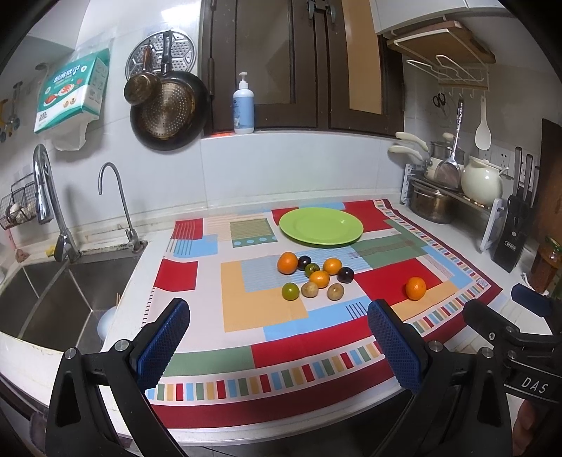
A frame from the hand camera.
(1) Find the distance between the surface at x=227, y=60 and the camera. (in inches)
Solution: I'd estimate 18.5 inches.
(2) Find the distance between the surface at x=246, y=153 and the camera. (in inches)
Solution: I'd estimate 22.4 inches.
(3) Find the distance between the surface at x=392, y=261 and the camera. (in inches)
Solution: I'd estimate 16.7 inches.
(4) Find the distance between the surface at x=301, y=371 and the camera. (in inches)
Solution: I'd estimate 9.0 inches.
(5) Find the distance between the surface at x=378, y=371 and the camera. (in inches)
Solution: I'd estimate 8.4 inches.
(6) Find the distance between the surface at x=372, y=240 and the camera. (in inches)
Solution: I'd estimate 20.1 inches.
